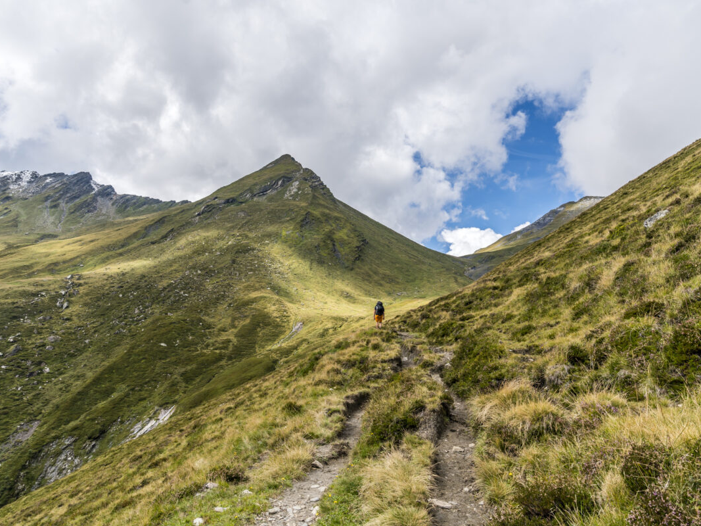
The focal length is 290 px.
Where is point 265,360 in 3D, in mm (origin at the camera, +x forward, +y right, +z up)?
(61112, -18145, -20829)

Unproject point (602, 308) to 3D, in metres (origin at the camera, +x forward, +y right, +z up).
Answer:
(12.80, 10.77, -1.99)

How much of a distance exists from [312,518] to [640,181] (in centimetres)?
4938

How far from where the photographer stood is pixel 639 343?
873cm

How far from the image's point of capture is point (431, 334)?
78.8 ft

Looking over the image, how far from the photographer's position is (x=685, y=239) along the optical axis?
43.1ft

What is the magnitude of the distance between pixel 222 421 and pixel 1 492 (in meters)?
61.6

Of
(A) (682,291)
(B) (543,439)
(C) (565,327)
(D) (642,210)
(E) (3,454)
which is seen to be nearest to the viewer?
(B) (543,439)

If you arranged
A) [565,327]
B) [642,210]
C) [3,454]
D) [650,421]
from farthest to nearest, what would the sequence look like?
1. [3,454]
2. [642,210]
3. [565,327]
4. [650,421]

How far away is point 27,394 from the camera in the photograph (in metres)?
66.6

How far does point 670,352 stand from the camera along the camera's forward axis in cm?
771

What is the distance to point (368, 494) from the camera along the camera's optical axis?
7.10 m

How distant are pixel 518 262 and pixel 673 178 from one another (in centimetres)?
1356

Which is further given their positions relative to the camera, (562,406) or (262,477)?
(262,477)

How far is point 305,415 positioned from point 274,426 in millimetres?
1841

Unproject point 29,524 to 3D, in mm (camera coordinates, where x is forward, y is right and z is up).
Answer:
(22683, -25940, -21135)

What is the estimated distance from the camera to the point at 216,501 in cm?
938

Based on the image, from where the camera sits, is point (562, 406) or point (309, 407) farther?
point (309, 407)

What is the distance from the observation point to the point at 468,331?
66.0 ft

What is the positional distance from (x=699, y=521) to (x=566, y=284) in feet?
56.9

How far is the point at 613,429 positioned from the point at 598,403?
1.42m

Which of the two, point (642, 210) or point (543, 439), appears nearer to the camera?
point (543, 439)

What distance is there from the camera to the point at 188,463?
47.5ft
